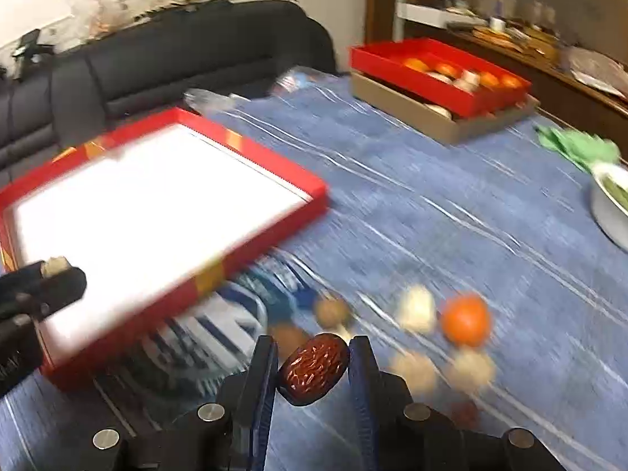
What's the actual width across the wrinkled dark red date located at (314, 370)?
A gripper closing on the wrinkled dark red date located at (314, 370) needs an opening of about 0.7 inches.
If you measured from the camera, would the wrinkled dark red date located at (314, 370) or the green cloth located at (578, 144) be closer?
Of the wrinkled dark red date located at (314, 370) and the green cloth located at (578, 144), the camera is closer to the wrinkled dark red date.
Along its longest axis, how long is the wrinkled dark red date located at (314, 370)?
Physically, the wrinkled dark red date located at (314, 370) is about 1.1 inches in length.
